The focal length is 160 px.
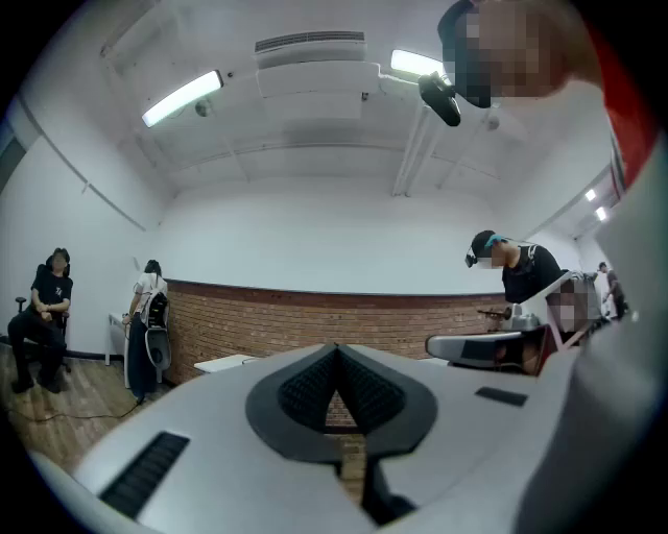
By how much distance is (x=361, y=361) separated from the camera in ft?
0.290

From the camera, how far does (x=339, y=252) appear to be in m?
1.748

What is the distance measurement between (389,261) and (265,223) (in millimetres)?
1594

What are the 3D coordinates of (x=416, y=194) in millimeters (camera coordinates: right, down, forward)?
(1280, -1116, 2123)

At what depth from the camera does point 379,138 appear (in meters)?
1.694

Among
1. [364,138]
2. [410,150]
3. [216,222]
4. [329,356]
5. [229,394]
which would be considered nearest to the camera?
[229,394]

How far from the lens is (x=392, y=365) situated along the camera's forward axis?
7.6 centimetres

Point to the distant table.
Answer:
[222,362]

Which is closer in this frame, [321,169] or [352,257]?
[352,257]

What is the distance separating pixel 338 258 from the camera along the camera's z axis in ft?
5.654

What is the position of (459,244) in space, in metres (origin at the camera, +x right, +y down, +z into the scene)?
(1.741, -0.314, 1.822)

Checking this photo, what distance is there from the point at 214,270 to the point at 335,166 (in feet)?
7.130

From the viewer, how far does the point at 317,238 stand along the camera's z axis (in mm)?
1815

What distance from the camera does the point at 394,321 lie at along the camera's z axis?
159.5 cm

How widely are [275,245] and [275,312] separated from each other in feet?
2.506

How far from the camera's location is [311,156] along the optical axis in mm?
1961

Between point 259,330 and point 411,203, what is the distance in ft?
8.380

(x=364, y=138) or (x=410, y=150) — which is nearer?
(x=410, y=150)
